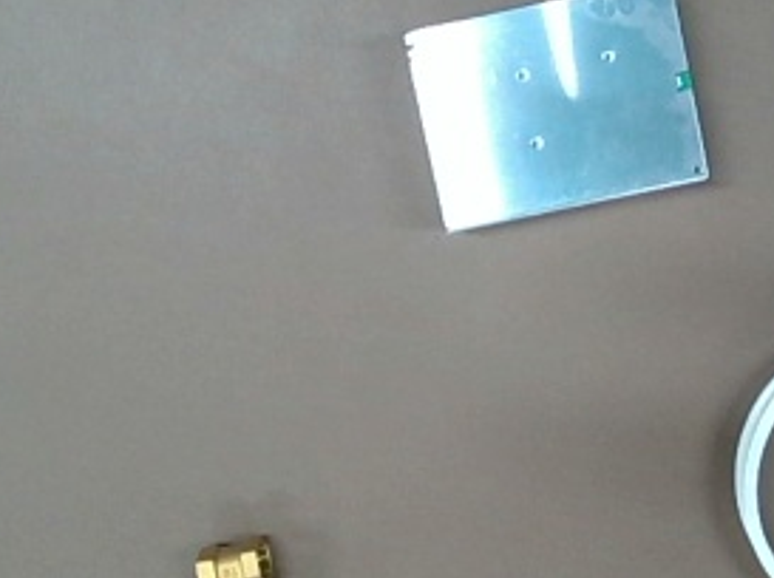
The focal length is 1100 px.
Question: Set the gripper width for the silver metal plate: how wide is it (centimetres)? A rough figure will do.
Answer: 13 cm

